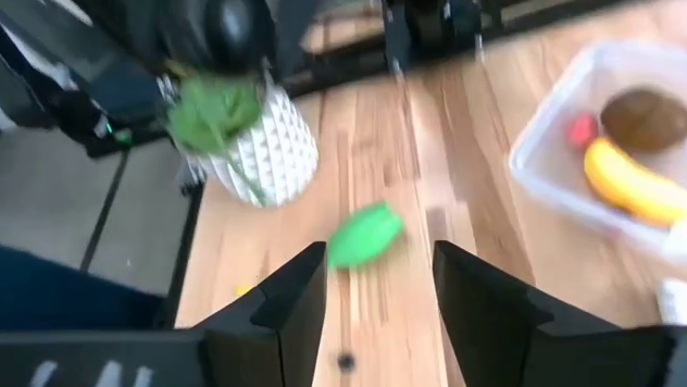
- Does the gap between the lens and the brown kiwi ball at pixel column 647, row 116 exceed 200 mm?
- yes
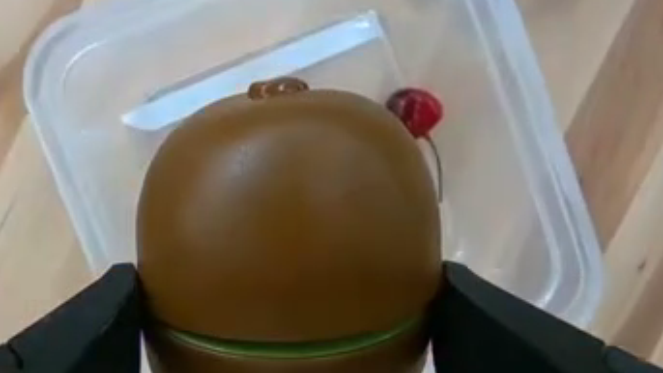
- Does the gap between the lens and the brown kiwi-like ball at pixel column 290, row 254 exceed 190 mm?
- no
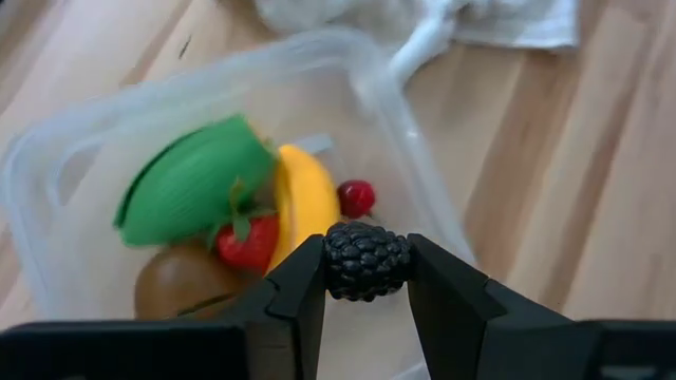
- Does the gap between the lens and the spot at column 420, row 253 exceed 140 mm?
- no
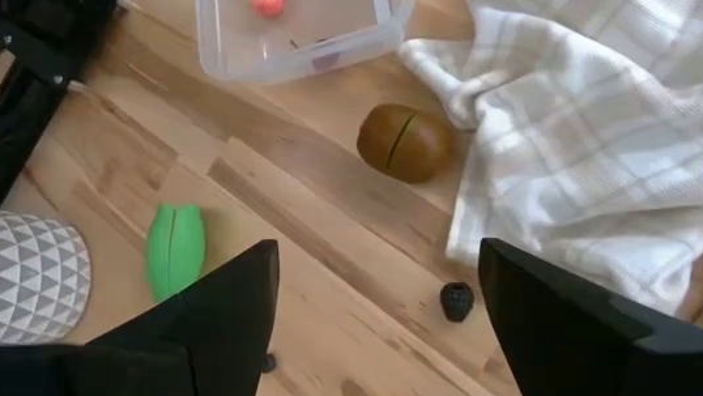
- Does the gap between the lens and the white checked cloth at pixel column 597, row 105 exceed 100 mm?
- yes
